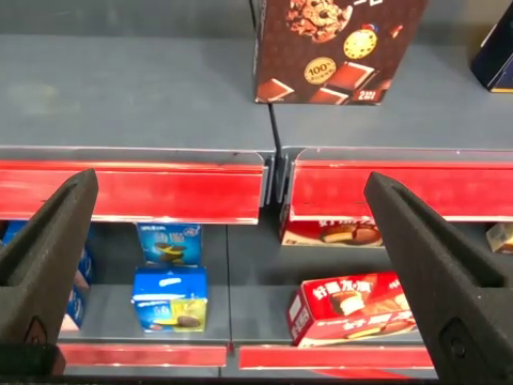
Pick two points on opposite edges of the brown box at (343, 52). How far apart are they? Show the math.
Physical size ~ 9.1 cm
Edges: (257, 52), (404, 52)
Size in pixels = 404 - 257 = 147 px
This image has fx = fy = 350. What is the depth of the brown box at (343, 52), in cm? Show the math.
Distance = focal length * physical size / size in pixels = 350 * 9.1 / 147 = 21.7 cm
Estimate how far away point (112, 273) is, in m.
0.589
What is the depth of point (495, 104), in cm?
25.0
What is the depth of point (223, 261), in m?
0.624
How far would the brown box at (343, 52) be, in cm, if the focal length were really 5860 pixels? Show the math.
Distance = focal length * physical size / size in pixels = 5860 * 9.1 / 147 = 362.8 cm
